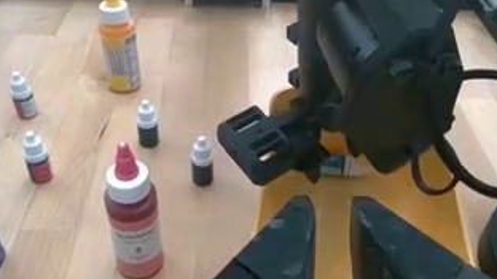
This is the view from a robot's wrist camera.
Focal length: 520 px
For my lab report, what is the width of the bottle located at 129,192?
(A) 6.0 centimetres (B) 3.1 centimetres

B

